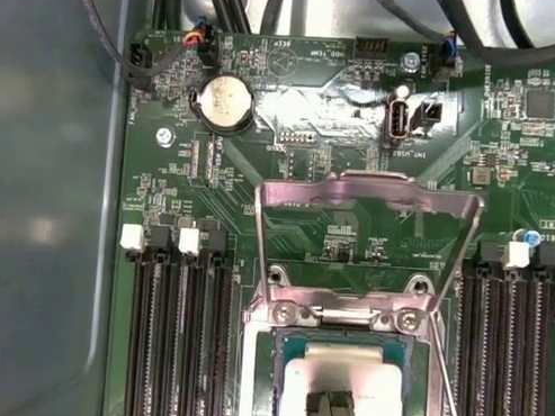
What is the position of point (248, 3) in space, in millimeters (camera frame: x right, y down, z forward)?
(-13, -90, 202)

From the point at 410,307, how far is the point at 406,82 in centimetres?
8.8

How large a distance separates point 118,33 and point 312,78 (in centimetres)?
7.7

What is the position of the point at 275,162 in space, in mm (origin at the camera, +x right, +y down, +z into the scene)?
(-1, -18, 178)

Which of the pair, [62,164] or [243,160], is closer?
[62,164]

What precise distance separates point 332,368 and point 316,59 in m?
0.120

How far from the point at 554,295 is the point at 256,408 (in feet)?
0.392

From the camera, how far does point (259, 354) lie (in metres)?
0.169

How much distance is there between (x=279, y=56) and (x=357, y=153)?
0.050 metres

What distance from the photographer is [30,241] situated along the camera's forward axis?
13.1cm

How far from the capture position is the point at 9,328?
0.123 metres

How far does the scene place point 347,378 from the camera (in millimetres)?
159

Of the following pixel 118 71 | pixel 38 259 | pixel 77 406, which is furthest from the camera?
pixel 118 71

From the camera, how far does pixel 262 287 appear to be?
6.77 inches

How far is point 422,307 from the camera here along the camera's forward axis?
0.544 feet

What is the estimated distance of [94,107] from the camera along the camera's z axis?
0.538 feet

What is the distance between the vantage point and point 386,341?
162 millimetres

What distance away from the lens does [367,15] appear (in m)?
0.195

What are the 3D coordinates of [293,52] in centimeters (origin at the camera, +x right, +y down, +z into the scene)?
(0.7, -6.2, 18.1)

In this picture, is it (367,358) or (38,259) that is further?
(367,358)

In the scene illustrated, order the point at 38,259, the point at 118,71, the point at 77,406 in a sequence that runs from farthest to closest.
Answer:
the point at 118,71 → the point at 77,406 → the point at 38,259

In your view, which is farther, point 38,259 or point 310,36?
point 310,36

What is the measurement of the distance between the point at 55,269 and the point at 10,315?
0.076ft
